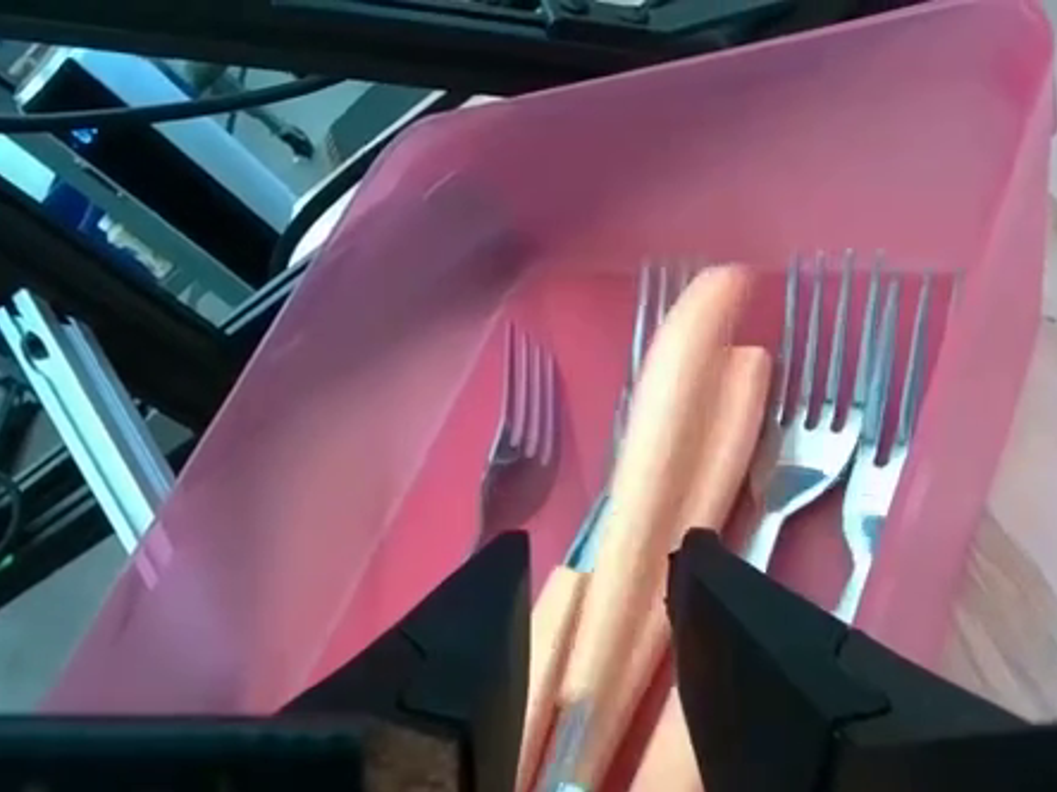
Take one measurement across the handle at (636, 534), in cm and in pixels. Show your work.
Actual span: about 12.9 cm
Endpoints: (569, 778), (710, 271)
Span in pixels = sqrt((710 - 569)^2 + (778 - 271)^2) = 526 px
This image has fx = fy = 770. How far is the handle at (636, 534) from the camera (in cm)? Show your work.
Depth = focal length * actual span / span in pixels = 770 * 12.9 / 526 = 18.9 cm
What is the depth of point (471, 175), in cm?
24.4
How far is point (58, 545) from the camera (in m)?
0.382
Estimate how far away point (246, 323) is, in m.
0.346
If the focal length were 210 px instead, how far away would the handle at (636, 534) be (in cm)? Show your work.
Depth = focal length * actual span / span in pixels = 210 * 12.9 / 526 = 5.2 cm
